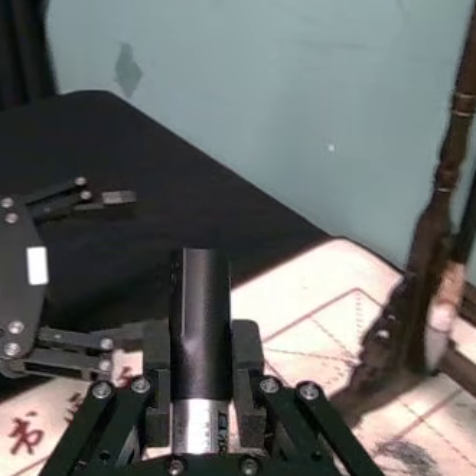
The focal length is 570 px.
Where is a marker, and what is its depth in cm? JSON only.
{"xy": [202, 310], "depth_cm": 16.2}
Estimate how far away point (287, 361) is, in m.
0.376
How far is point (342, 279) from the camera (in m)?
0.434
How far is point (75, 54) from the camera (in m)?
0.833
